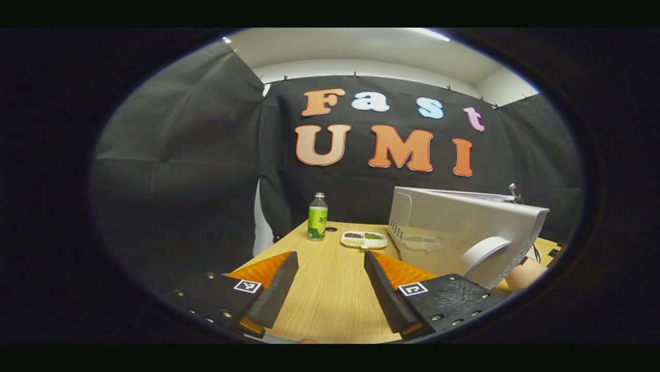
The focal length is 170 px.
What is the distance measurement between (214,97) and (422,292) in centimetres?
94.5

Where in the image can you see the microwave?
(464, 227)

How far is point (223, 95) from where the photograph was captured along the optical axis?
22.86 inches

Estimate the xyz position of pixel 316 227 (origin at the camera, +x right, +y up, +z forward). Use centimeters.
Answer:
(-4.4, -14.5, 53.5)

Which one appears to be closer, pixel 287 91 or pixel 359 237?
pixel 359 237

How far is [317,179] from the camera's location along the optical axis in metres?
0.95

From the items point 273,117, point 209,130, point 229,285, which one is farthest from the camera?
point 273,117

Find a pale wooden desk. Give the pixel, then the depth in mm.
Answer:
(330, 289), 280 mm

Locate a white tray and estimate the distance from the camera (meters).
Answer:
(364,238), 0.582 meters

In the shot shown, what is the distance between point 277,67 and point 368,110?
103.5 cm

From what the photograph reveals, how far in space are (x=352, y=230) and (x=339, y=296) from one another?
482 millimetres

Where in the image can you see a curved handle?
[484, 252]

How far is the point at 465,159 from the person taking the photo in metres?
0.76

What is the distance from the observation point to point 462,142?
0.76 m

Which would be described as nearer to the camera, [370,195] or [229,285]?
[229,285]

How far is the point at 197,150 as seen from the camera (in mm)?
496

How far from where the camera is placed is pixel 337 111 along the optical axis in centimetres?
89.9

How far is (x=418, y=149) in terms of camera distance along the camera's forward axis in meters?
0.82

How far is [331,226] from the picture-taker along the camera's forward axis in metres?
0.79

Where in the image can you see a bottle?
(318, 217)

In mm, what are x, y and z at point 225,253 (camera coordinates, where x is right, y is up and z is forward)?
(-560, -394, 692)

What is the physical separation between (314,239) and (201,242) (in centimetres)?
51.9
